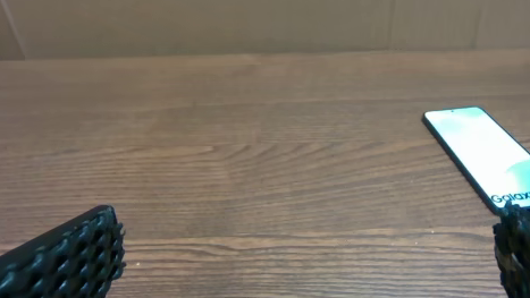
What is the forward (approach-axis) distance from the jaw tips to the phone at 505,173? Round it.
About 21 centimeters, forward only.
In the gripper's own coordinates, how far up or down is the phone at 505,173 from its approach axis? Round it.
Shift 14 centimeters down.
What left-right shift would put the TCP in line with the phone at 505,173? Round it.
Just about 20 centimeters right.
